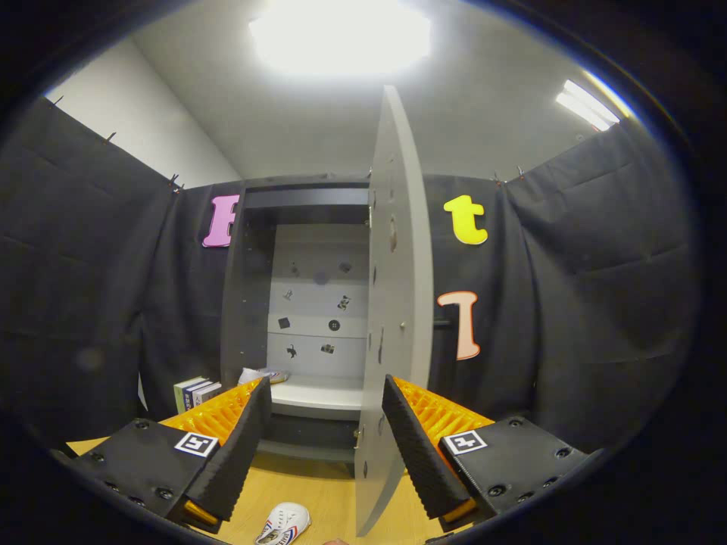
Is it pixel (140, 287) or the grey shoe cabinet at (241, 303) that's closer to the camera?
The grey shoe cabinet at (241, 303)
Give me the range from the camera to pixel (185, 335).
79.4 cm
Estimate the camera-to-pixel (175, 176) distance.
103.8 cm
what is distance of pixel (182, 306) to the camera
83.4 cm
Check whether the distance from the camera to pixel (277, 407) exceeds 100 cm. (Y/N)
N
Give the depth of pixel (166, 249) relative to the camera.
89.9 cm
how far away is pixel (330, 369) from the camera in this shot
72.4 cm
